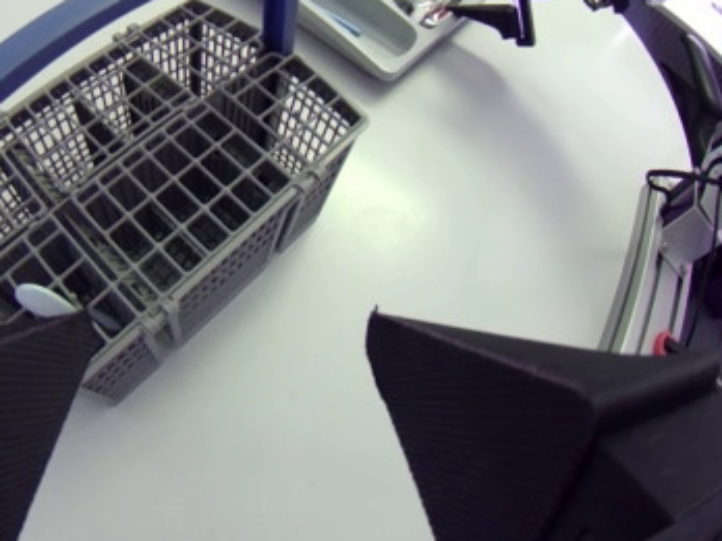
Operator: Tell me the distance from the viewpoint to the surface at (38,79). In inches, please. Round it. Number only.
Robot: 13
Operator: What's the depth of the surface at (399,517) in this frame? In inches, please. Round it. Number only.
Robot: 12
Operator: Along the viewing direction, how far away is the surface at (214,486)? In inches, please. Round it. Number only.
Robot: 11
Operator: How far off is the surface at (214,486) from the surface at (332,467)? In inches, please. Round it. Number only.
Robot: 3
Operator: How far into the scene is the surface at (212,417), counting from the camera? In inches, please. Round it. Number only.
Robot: 11
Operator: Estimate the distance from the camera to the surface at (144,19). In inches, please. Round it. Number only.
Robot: 15
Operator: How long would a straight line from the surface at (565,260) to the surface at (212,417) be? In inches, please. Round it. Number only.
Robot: 13
